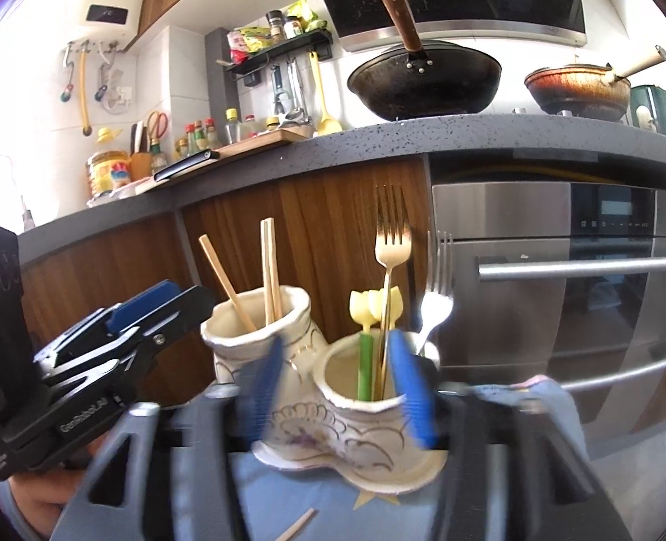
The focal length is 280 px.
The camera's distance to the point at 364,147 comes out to 31.3 centimeters.
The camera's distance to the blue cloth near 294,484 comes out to 18.7 centimeters.
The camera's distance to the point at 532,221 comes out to 29.1 centimeters.
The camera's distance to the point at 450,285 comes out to 17.4 centimeters.
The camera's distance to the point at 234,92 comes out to 91.5 centimeters.
